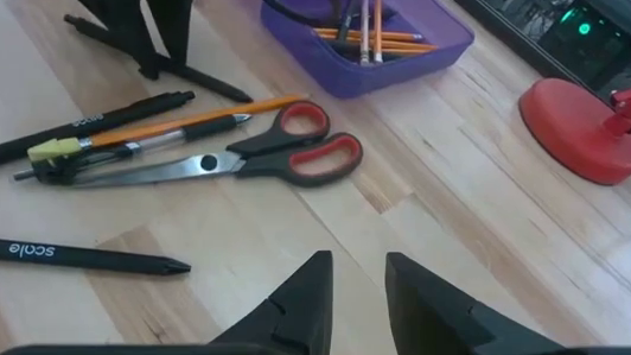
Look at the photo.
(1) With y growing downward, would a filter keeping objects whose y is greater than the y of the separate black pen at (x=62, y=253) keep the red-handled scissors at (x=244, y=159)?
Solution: no
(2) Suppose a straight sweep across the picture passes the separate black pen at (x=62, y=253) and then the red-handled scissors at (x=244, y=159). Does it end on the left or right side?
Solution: right
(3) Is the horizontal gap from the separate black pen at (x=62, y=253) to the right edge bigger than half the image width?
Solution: yes
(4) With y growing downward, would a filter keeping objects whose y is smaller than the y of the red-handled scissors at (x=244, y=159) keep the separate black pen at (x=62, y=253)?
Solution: no
